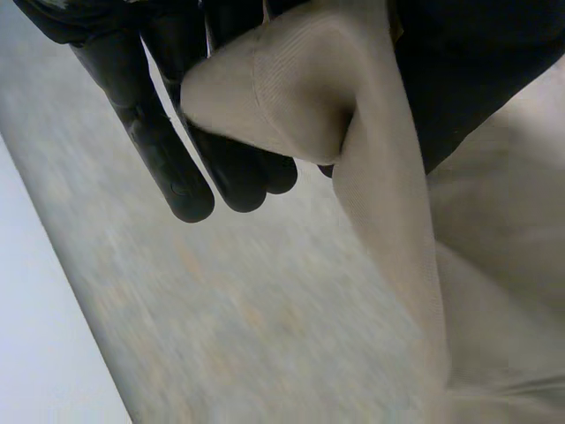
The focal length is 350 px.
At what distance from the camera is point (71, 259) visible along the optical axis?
702 mm

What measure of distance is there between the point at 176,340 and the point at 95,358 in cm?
15.9

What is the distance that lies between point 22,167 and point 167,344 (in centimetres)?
55.0

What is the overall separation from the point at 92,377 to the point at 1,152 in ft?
1.87

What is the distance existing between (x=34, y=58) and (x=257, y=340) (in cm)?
89.7

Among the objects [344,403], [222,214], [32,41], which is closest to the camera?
[344,403]

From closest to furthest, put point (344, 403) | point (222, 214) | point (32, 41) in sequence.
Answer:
point (344, 403) < point (222, 214) < point (32, 41)

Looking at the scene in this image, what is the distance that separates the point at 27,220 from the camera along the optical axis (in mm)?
725

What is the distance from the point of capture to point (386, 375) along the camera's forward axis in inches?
21.42

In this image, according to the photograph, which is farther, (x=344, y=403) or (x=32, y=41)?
(x=32, y=41)

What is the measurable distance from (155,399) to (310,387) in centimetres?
27.1

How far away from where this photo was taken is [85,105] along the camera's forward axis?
0.80 m

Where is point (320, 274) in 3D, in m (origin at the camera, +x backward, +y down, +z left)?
(-0.604, 0.103, -0.064)

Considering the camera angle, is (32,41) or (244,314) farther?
(32,41)

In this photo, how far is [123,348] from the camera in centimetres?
63.2

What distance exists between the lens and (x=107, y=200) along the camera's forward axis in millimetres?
723

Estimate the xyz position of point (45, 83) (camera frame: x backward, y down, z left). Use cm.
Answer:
(-84.8, -32.5, 58.8)

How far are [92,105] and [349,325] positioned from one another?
29.12 inches

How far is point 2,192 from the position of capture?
0.73 m

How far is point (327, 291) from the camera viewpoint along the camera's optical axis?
23.40 inches

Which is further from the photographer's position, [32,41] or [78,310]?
[32,41]

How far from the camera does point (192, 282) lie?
64.0 centimetres

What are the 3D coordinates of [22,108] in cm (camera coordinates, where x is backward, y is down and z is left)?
(-84.1, -26.2, 63.9)
